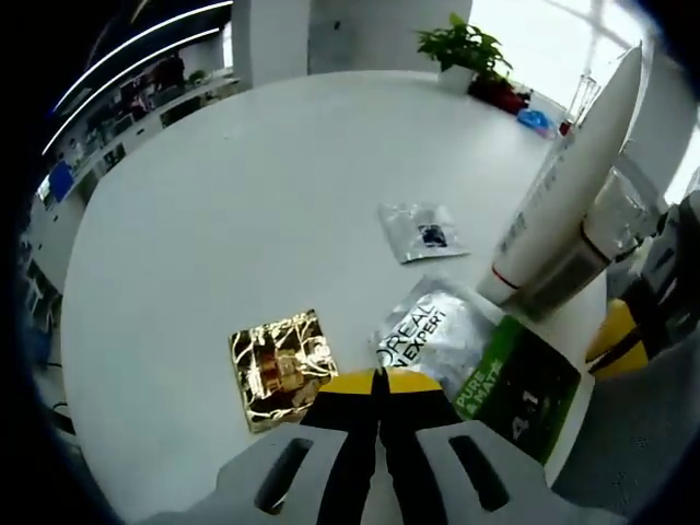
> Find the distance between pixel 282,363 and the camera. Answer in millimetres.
Depth: 121 mm.
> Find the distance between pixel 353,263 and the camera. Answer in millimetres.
167 mm from the camera.
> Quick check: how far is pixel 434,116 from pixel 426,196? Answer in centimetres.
Roughly 32.0 cm in a straight line.
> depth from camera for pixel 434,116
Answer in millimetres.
I'd estimate 401 mm.
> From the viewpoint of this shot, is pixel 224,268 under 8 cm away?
no
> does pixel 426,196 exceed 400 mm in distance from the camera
no
